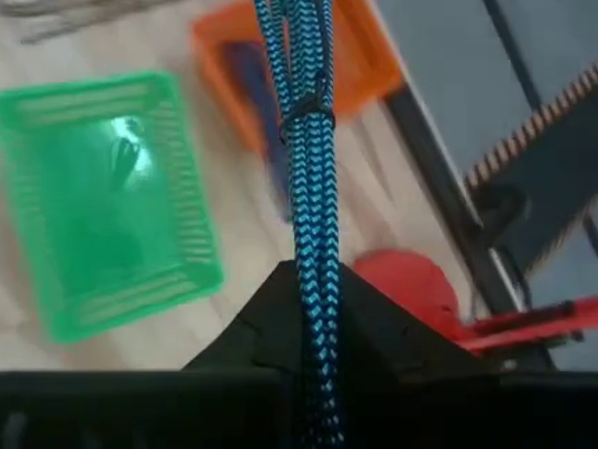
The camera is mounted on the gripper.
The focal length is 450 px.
I'd like to know the width of the green basket. -> 11.4 cm
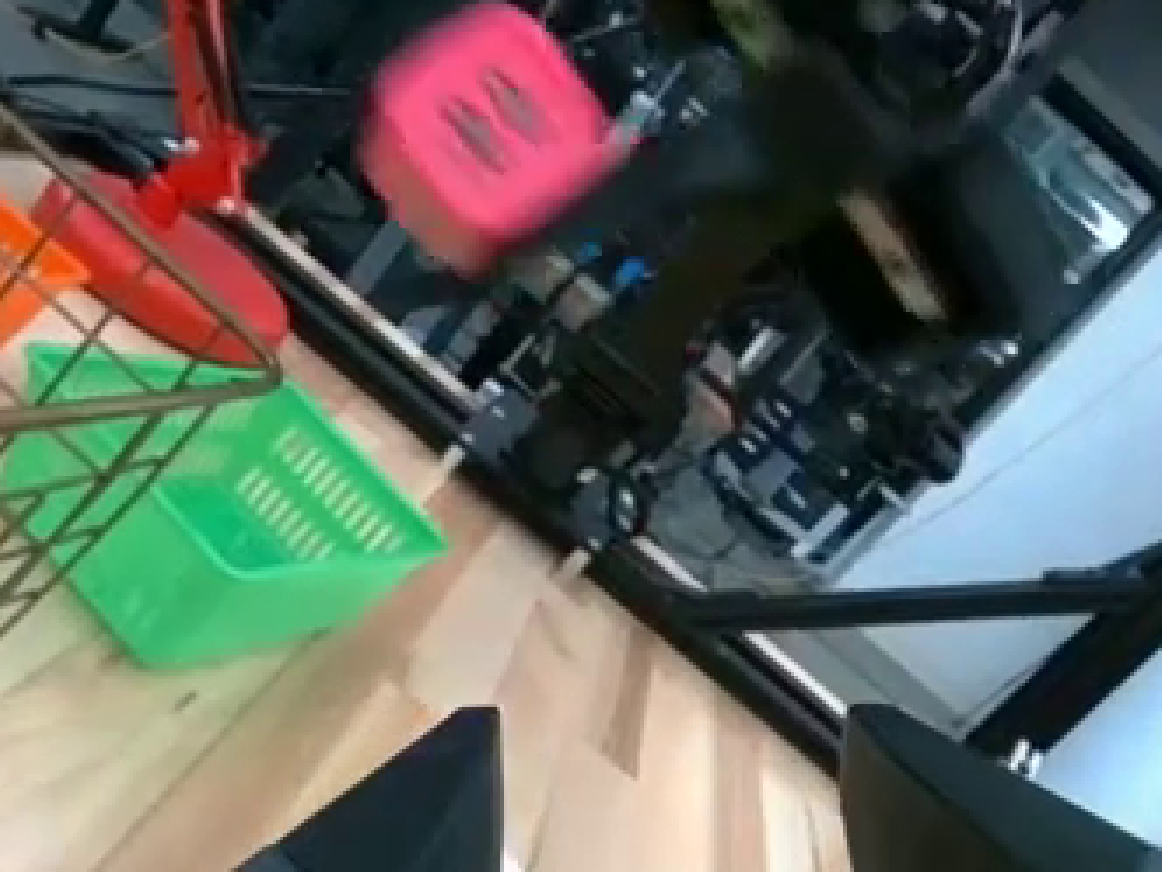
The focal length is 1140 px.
I'd like to know the width of the pink cube. -> 4.1 cm
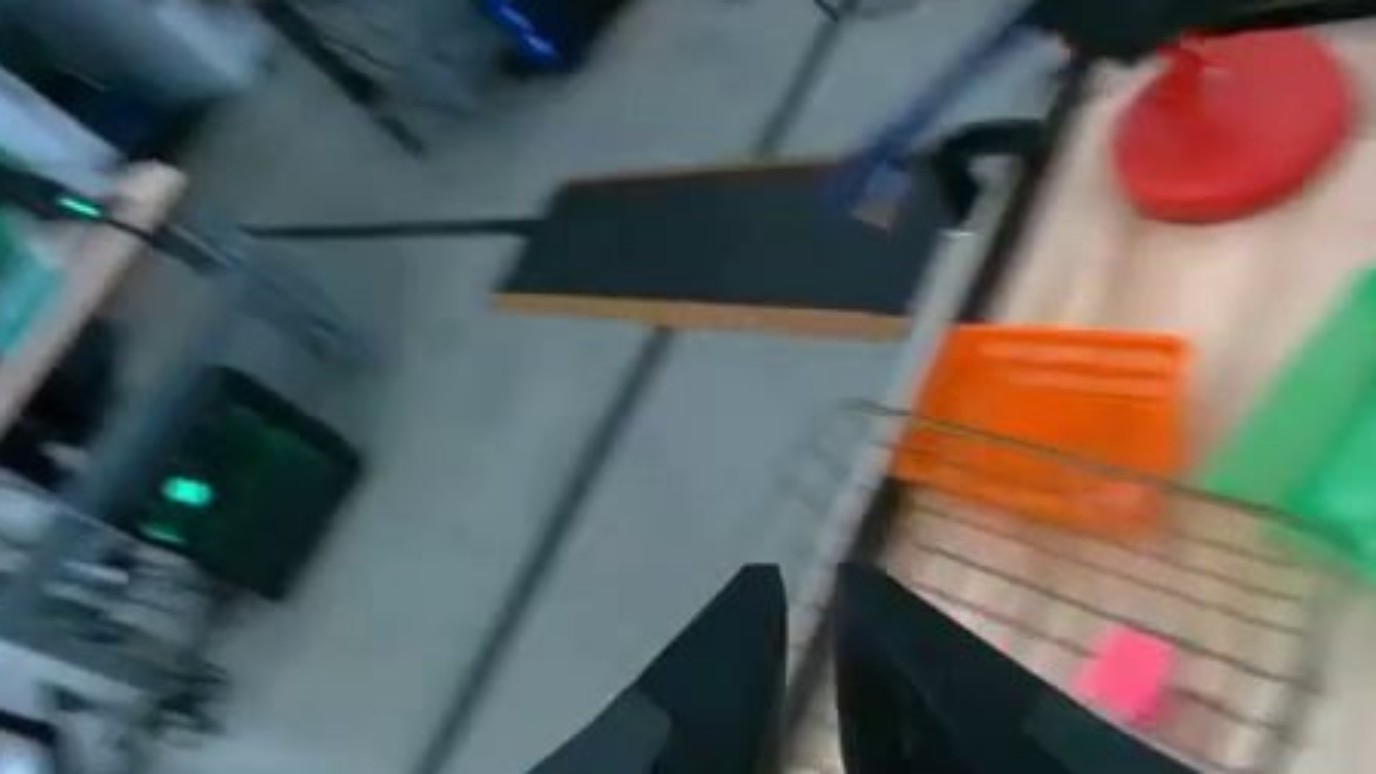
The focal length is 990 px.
I'd like to know the width of the orange bin. -> 15.7 cm
